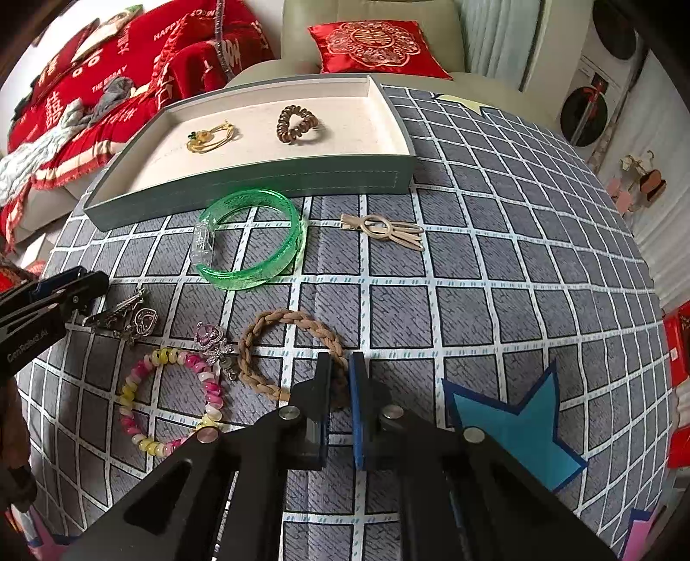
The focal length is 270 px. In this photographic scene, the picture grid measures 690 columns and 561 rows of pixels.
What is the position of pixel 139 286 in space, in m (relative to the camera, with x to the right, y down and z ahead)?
(-0.141, -0.006, 0.151)

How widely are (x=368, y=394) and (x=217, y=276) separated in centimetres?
10.3

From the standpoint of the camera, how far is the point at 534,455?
9.9 cm

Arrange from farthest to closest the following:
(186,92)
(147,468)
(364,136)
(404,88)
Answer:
(186,92) → (404,88) → (364,136) → (147,468)

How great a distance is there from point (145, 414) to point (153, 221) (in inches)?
6.08

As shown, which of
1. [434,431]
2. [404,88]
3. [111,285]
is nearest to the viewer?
[434,431]

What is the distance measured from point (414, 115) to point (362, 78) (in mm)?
85

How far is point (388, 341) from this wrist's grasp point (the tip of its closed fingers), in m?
0.028

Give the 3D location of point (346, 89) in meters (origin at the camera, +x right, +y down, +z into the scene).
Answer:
(0.012, -0.261, 0.265)

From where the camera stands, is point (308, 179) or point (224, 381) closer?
point (224, 381)

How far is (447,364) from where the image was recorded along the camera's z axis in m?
0.128

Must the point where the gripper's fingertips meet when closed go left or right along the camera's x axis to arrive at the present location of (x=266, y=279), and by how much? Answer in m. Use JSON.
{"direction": "left", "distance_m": 0.042}

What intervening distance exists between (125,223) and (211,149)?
4.40 inches

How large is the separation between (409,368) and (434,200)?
129 mm

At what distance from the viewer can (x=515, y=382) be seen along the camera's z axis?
0.121 m

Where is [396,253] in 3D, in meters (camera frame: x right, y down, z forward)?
(0.036, -0.025, 0.160)

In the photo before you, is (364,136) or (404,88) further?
(404,88)

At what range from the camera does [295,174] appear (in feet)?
0.535

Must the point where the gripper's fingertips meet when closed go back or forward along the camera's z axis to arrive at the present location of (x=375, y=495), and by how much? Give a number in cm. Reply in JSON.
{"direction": "back", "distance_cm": 3.0}

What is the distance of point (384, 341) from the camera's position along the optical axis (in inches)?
5.30

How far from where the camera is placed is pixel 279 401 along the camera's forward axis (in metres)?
0.120

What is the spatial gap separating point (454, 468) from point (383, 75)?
2.731 feet

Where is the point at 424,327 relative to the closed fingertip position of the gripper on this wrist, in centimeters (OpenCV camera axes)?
(4.6, -1.9, 0.8)

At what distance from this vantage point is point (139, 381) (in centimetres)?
11.8

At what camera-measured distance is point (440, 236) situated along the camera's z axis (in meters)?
0.167

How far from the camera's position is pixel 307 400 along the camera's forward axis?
3.43 inches

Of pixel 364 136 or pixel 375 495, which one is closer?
pixel 375 495
